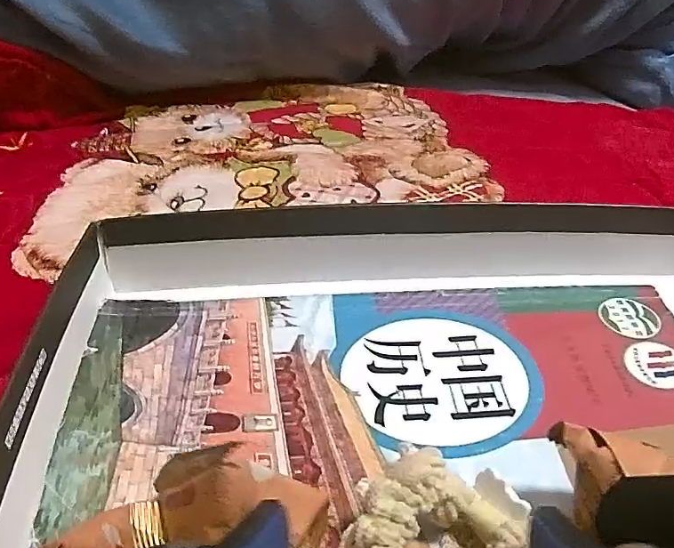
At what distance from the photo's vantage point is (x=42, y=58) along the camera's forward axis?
0.485 m

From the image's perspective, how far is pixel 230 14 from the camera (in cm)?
50.3

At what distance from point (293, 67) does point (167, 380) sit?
1.254 ft

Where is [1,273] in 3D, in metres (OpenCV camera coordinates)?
(-0.182, -0.005, 0.326)

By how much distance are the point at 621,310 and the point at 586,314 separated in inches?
0.73

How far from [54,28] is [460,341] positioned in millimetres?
408

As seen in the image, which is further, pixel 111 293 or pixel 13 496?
pixel 111 293

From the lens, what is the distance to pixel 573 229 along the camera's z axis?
312 mm

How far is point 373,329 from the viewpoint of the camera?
0.913 ft

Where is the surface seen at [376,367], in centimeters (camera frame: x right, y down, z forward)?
(1.5, 3.7, 25.8)

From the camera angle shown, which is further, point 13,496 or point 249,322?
point 249,322

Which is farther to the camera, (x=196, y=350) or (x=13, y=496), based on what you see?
(x=196, y=350)

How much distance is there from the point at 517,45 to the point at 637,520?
0.592 metres

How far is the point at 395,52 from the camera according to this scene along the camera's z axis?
58.2cm

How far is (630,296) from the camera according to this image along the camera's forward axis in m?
0.296

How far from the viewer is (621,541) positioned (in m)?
0.138

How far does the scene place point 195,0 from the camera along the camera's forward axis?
492mm
